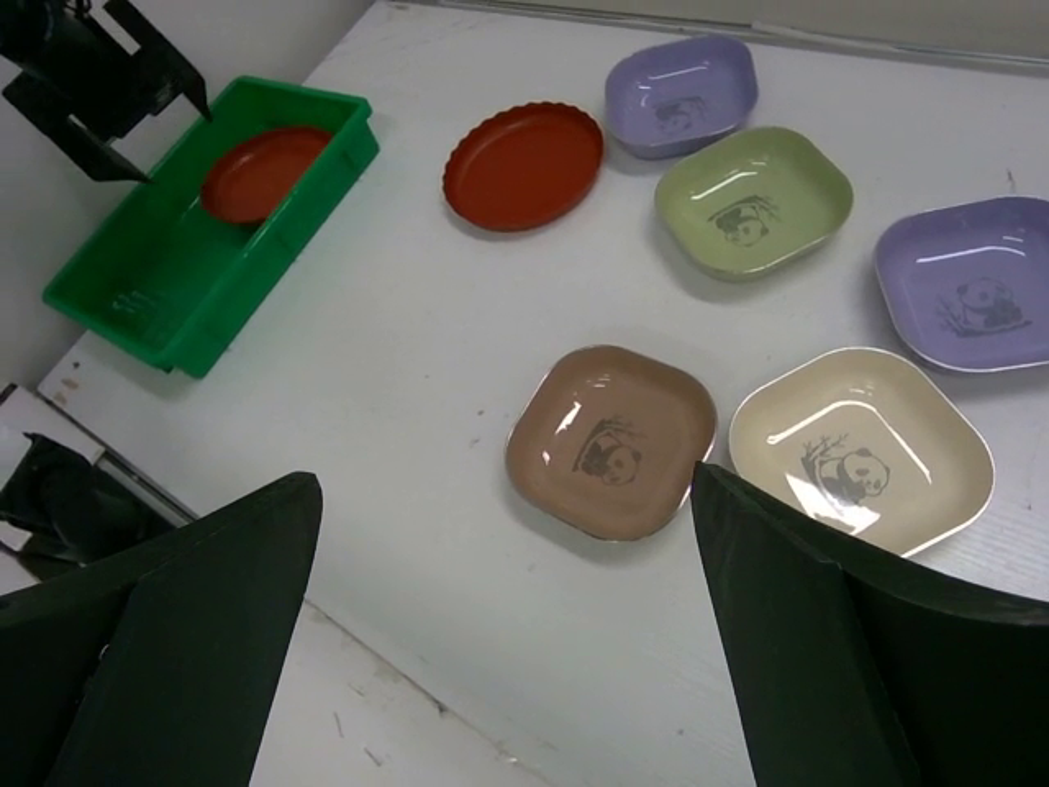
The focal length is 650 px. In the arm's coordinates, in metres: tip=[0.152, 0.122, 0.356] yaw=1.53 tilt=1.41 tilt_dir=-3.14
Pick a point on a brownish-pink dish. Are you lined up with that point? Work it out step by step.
Brownish-pink dish: at (607, 443)
Going straight down, the gripper lands at: (661, 673)
Gap right in the picture ≈ -0.023 m
Gap up in the picture ≈ 0.169 m
Picture right, in the arm's axes = (cos(yaw), sin(yaw)) = (cos(1.53), sin(1.53)) = (0.041, 0.999)
Picture up, in the arm's axes = (-sin(yaw), cos(yaw)) = (-0.999, 0.041)
Move = gap right * picture right + gap up * picture up = -0.023 * (0.041, 0.999) + 0.169 * (-0.999, 0.041) = (-0.170, -0.016) m
Goal = tip + move = (0.152, 0.122) + (-0.170, -0.016) = (-0.018, 0.106) m
Length of the move = sqrt((-0.170)^2 + (-0.016)^2) = 0.171 m
Lined up (within 0.02 m)? 0.171 >= 0.02, so no
